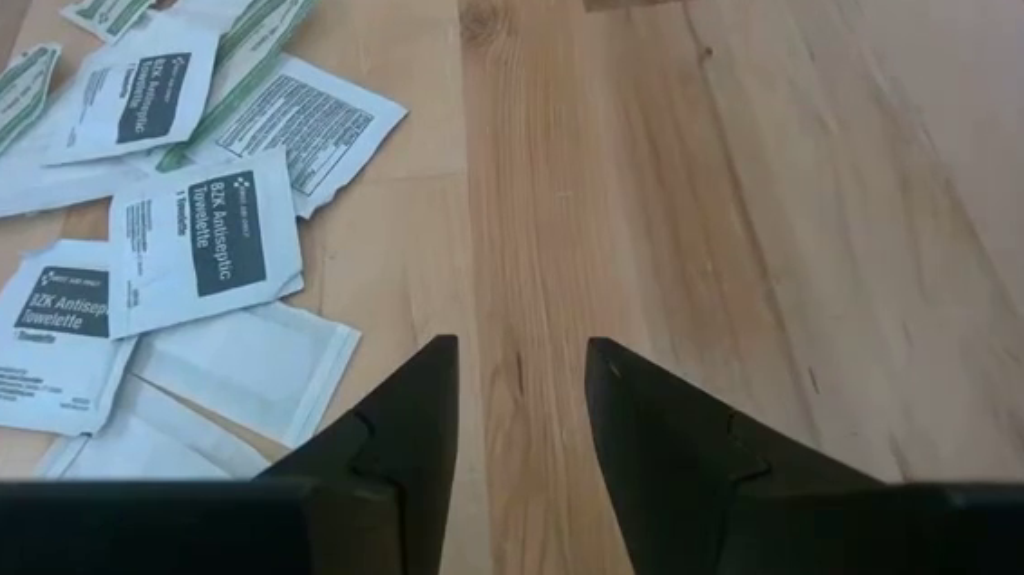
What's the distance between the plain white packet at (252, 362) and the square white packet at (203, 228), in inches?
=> Approximately 1.8 inches.
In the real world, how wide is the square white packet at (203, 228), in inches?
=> Approximately 2.2 inches.
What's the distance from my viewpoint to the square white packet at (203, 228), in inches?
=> Approximately 6.9 inches.
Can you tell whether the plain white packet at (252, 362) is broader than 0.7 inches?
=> Yes.
